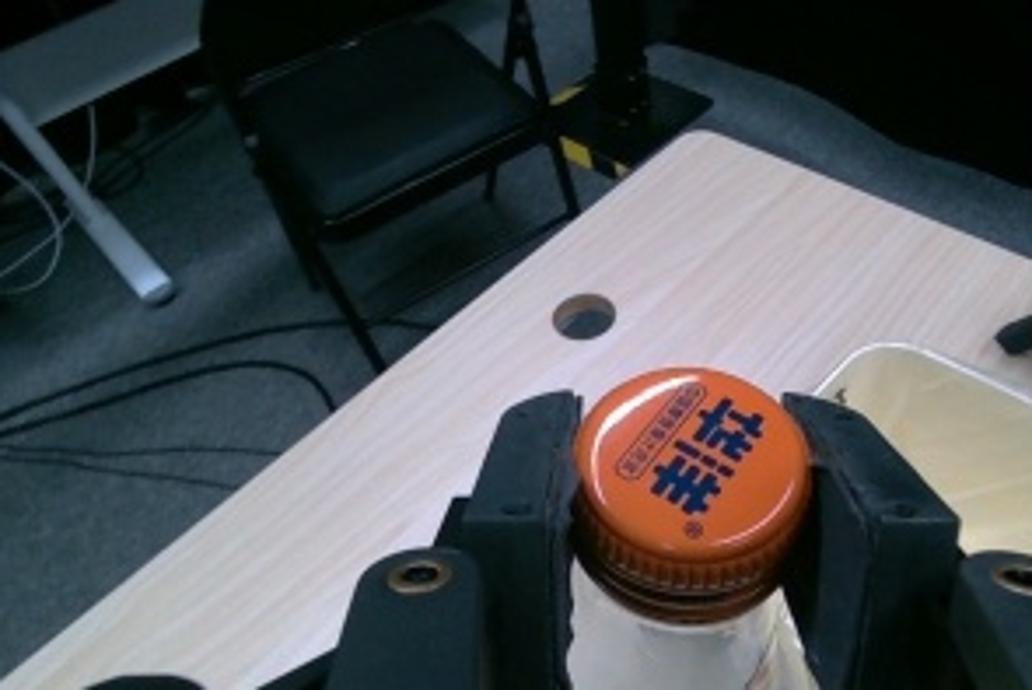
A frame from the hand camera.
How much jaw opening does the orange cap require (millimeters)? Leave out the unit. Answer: 26
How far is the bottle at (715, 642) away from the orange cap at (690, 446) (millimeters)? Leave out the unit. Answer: 25
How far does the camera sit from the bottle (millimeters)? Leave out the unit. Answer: 95
